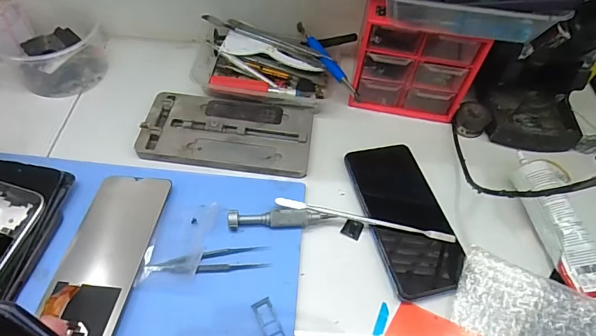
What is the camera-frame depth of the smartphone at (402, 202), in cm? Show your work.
Edge pixels: (375, 148), (440, 294)
Real size across the line of sight ≈ 15.6 cm
Apparent size = sqrt((440 - 375)^2 + (294 - 148)^2) = 160 px
Focal length ≈ 410 px
Depth = focal length * real size / apparent size = 410 * 15.6 / 160 = 40.0 cm
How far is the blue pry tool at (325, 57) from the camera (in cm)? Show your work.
Edge pixels: (296, 24), (357, 97)
Real size across the line of sight ≈ 11.1 cm
Apparent size = sqrt((357 - 296)^2 + (97 - 24)^2) = 95 px
Depth = focal length * real size / apparent size = 410 * 11.1 / 95 = 47.9 cm
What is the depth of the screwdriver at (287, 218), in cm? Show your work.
Edge pixels: (227, 220), (335, 217)
Real size across the line of sight ≈ 10.1 cm
Apparent size = sqrt((335 - 227)^2 + (220 - 217)^2) = 108 px
Depth = focal length * real size / apparent size = 410 * 10.1 / 108 = 38.3 cm
